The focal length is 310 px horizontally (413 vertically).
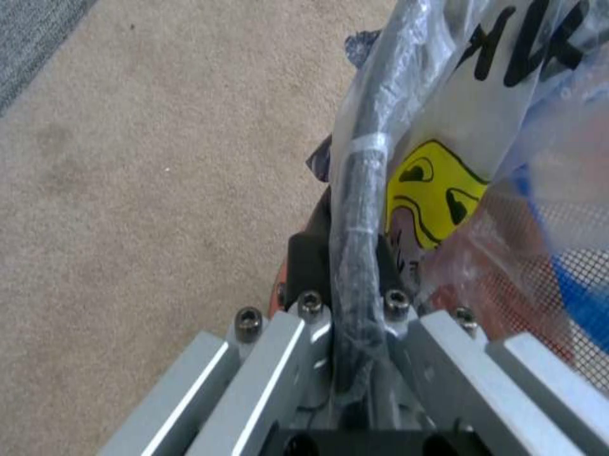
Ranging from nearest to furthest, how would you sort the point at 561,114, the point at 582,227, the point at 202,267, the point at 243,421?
1. the point at 243,421
2. the point at 561,114
3. the point at 582,227
4. the point at 202,267

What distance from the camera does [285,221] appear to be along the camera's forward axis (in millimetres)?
433

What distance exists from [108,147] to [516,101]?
447mm

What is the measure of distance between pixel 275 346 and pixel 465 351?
0.04 meters

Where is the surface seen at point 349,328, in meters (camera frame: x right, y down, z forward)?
(0.013, 0.021, 0.086)

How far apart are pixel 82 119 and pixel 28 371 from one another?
24.0 centimetres

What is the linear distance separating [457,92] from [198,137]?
369 millimetres

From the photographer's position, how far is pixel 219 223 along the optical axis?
1.350ft

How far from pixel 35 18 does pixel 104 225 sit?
29.6cm

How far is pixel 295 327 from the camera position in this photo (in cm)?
8.1

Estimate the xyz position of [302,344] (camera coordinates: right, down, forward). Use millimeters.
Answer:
(0, 23, 81)

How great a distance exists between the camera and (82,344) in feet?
1.12

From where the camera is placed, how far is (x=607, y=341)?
0.596ft

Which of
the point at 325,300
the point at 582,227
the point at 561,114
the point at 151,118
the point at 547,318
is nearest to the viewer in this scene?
the point at 325,300

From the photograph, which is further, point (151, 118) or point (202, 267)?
point (151, 118)

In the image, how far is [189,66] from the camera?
1.541 ft

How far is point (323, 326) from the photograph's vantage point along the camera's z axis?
0.291 feet

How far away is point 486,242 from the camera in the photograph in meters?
0.22

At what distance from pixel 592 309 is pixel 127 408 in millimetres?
409

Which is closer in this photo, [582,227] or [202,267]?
[582,227]

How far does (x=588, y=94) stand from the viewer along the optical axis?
146 millimetres

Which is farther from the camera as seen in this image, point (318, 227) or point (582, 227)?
point (582, 227)

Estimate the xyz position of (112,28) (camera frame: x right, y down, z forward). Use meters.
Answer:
(-0.289, -0.227, 0.465)
